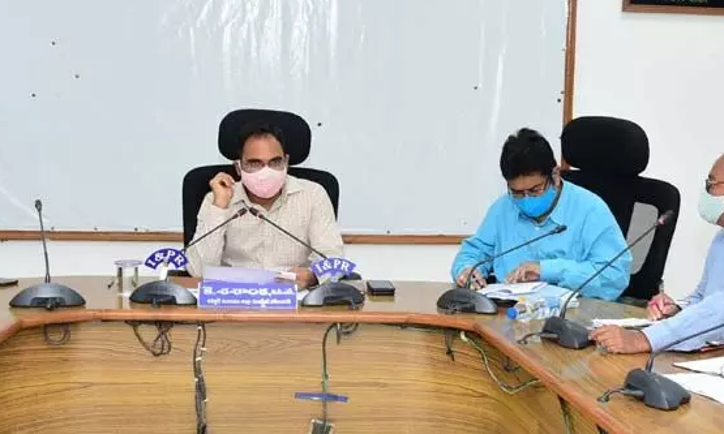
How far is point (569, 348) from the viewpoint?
2424mm

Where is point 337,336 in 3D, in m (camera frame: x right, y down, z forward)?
(-0.07, 0.34, 2.90)

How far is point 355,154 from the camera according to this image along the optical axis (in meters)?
4.49

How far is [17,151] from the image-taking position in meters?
4.33

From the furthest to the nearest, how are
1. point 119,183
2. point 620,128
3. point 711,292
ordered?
point 119,183, point 620,128, point 711,292

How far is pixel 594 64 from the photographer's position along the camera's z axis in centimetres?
454

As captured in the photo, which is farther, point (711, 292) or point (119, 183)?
point (119, 183)

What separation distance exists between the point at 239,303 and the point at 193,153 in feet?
5.49

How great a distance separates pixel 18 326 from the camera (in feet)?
8.75

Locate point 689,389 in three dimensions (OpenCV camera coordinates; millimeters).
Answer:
(657, 345, 2015)

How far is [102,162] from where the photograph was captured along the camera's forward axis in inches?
172

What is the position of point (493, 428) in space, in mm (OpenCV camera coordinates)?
(375, 601, 2866)

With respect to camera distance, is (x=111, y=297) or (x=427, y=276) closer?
(x=111, y=297)

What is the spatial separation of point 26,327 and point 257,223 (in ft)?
2.94

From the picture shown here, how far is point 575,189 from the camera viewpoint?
3312 millimetres

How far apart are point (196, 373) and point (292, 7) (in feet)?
6.62

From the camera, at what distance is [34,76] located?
14.1 feet

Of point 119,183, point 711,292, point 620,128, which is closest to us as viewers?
point 711,292

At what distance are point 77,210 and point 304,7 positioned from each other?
1.31 m

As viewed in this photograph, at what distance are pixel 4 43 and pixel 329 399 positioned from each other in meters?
2.33

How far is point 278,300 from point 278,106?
1709 millimetres

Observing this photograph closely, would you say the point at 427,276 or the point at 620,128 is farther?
the point at 427,276

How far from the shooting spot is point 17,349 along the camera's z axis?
2.79 metres
